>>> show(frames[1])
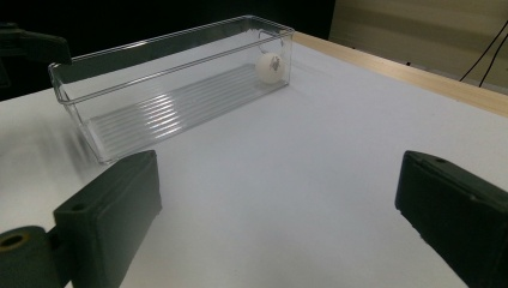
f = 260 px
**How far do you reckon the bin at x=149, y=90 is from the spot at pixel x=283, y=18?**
roughly 1.031 metres

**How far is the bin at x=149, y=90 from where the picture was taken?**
roughly 0.240 metres

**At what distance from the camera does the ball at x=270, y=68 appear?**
roughly 0.320 metres

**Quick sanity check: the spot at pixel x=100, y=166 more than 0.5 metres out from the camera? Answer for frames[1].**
no

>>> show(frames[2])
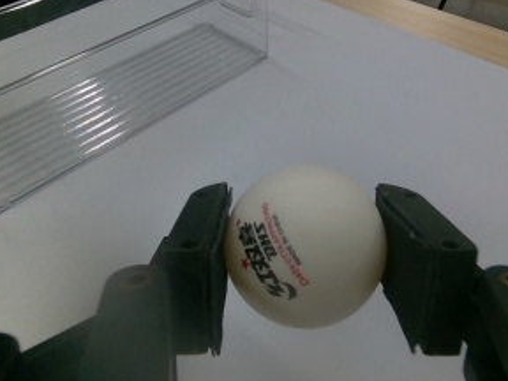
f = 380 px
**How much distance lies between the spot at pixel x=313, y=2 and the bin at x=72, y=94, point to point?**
roughly 0.258 metres

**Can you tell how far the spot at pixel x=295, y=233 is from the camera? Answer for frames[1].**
roughly 0.189 metres

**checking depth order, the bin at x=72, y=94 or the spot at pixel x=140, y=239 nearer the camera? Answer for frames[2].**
the spot at pixel x=140, y=239

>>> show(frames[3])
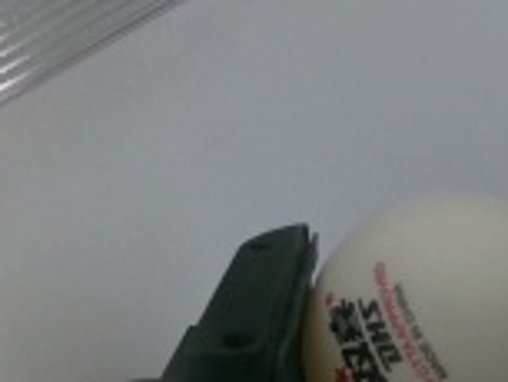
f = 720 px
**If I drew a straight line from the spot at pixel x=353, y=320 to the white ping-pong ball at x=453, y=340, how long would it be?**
roughly 0.012 metres

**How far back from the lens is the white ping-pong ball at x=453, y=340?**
roughly 0.075 metres

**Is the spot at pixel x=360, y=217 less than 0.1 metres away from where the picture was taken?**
no

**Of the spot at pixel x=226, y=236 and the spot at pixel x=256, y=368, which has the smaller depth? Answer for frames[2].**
the spot at pixel x=226, y=236

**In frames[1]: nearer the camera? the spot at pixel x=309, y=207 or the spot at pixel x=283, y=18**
the spot at pixel x=309, y=207

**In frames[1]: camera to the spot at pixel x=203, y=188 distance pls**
roughly 0.226 metres

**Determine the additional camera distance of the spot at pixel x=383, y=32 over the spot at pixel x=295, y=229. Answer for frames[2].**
roughly 0.275 metres

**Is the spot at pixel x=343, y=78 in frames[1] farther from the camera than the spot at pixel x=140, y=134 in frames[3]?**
yes

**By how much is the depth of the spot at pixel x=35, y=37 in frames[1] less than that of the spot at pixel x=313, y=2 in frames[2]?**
0.173 metres

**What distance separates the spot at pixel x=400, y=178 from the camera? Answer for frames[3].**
roughly 0.247 metres

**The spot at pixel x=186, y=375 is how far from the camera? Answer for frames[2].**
roughly 0.177 metres

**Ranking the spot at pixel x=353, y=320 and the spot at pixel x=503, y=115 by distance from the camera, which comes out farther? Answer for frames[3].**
the spot at pixel x=503, y=115

